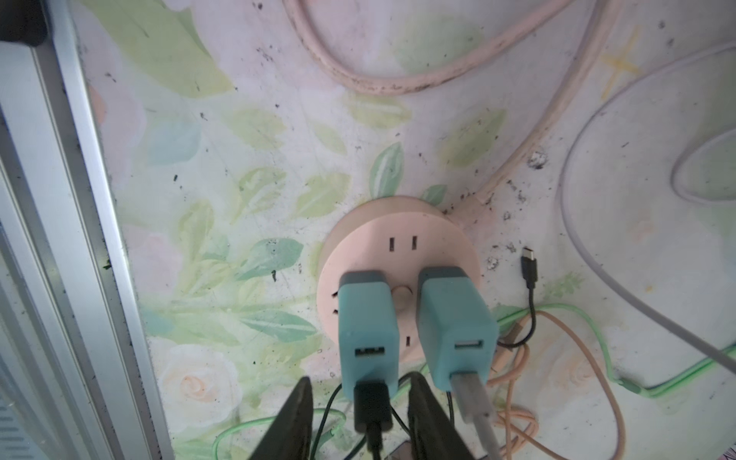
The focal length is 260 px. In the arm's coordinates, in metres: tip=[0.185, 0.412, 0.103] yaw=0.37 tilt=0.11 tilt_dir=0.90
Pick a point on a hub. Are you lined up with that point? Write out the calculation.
Hub: pixel (398, 227)
Spot straight below the gripper: (354, 357)
Offset right in the picture ≈ 0.027 m
Offset up in the picture ≈ 0.037 m
Picture right, in the arm's axes = (cos(yaw), sin(yaw)) = (cos(0.37), sin(0.37)) = (0.932, 0.362)
Picture up, in the arm's axes = (-sin(yaw), cos(yaw)) = (-0.362, 0.932)
Move = offset right * picture right + offset up * picture up = 0.027 * (0.932, 0.362) + 0.037 * (-0.362, 0.932) = (0.012, 0.044) m
New position = tip + move = (0.185, 0.412) + (0.012, 0.044) = (0.197, 0.456) m
Length of the move = sqrt(0.012^2 + 0.044^2) = 0.046 m
Lined up (within 0.02 m)? 0.046 >= 0.02, so no
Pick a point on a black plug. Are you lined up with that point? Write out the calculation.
Black plug: pixel (372, 401)
Spot straight below the gripper: (354, 357)
Offset right in the picture ≈ 0.007 m
Offset up in the picture ≈ -0.013 m
Picture right, in the arm's axes = (cos(yaw), sin(yaw)) = (cos(0.37), sin(0.37)) = (0.932, 0.362)
Picture up, in the arm's axes = (-sin(yaw), cos(yaw)) = (-0.362, 0.932)
Move = offset right * picture right + offset up * picture up = 0.007 * (0.932, 0.362) + (-0.013) * (-0.362, 0.932) = (0.011, -0.010) m
New position = tip + move = (0.185, 0.412) + (0.011, -0.010) = (0.196, 0.402) m
Length of the move = sqrt(0.011^2 + (-0.010)^2) = 0.015 m
Lined up (within 0.02 m)? 0.015 < 0.02, so yes
